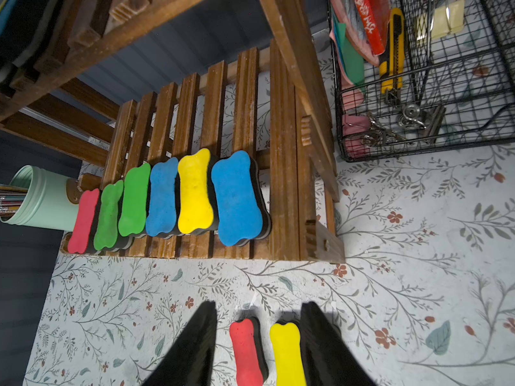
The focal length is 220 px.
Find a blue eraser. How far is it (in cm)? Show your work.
Location: (161, 224)
Edges: (162, 162), (162, 236)
Apparent span = 236 − 162 = 74 px
True span ≈ 7.2 cm
Distance from the camera = focal length × true span / apparent span = 220 × 7.2 / 74 = 21.4 cm
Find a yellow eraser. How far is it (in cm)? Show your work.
Location: (197, 197)
Edges: (193, 155), (198, 229)
Apparent span = √((198 − 193)² + (229 − 155)²) = 74 px
True span ≈ 6.8 cm
Distance from the camera = focal length × true span / apparent span = 220 × 6.8 / 74 = 20.2 cm
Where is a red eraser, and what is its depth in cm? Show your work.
Location: (79, 245)
Edges: (81, 253), (86, 190)
Apparent span = √((86 − 81)² + (253 − 190)²) = 63 px
True span ≈ 7.3 cm
Distance from the camera = focal length × true span / apparent span = 220 × 7.3 / 63 = 25.5 cm
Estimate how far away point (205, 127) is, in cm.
24.2
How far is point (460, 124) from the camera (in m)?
0.268
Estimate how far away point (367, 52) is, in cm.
30.5
